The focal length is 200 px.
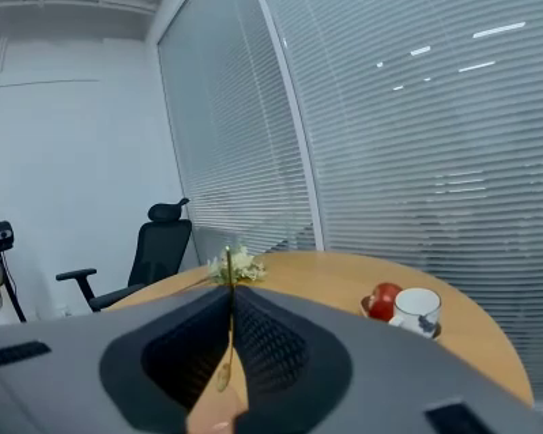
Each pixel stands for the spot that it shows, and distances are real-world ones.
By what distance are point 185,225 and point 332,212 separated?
2.556 feet

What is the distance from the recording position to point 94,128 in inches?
42.06

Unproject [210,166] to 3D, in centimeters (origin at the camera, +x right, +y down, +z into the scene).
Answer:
(-36.4, -30.0, 116.7)

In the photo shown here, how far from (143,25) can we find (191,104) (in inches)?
50.08

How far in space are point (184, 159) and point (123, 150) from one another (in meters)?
0.501

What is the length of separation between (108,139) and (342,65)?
1.565 metres

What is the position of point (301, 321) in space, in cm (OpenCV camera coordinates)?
(1.1, 3.7, 7.2)

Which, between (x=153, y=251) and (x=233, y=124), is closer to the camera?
(x=233, y=124)

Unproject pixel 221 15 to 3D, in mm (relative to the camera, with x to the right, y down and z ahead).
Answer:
(-218, -1051, 749)

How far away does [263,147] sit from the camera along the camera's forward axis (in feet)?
2.888

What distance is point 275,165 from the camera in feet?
2.853

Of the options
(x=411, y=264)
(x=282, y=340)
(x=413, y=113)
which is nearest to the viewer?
(x=282, y=340)

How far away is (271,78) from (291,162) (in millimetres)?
367

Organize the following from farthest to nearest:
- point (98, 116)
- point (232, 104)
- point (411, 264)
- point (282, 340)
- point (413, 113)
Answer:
1. point (98, 116)
2. point (232, 104)
3. point (411, 264)
4. point (413, 113)
5. point (282, 340)

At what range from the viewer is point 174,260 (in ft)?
3.417

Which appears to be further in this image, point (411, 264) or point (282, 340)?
point (411, 264)

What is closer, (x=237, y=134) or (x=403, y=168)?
(x=403, y=168)

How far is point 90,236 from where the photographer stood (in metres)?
1.115

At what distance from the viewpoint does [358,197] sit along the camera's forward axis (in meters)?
0.688

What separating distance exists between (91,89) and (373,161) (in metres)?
1.910

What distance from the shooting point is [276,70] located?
70.8 cm

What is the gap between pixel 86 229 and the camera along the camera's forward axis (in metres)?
1.094

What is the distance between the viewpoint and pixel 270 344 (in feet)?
0.250
